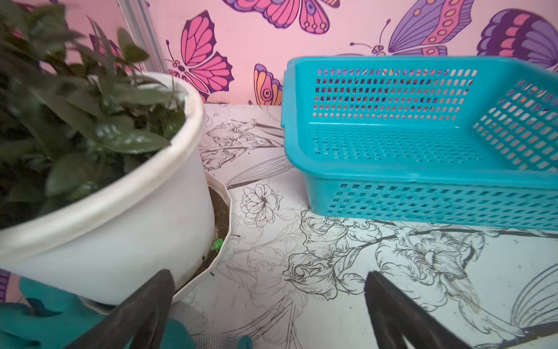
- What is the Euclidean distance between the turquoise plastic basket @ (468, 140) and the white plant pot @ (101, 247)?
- 0.487 m
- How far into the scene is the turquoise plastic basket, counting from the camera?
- 0.328 m
